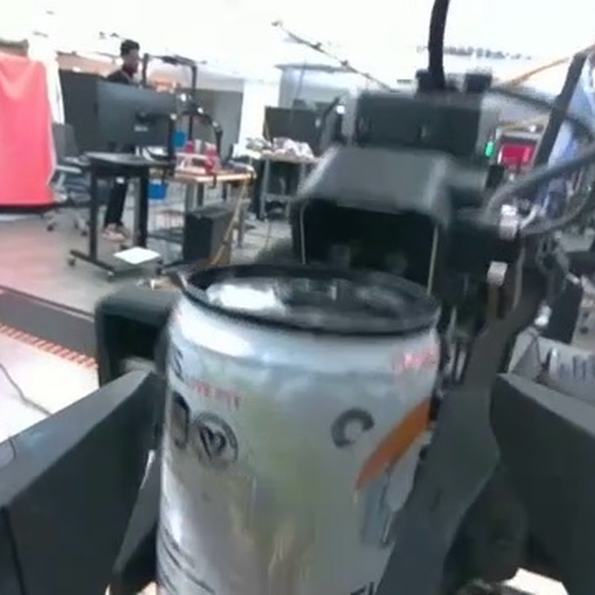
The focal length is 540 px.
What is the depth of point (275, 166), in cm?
650.8
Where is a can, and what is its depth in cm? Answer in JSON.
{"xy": [306, 346], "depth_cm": 9.3}
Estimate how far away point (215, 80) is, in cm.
572.8
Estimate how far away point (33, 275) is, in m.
4.176
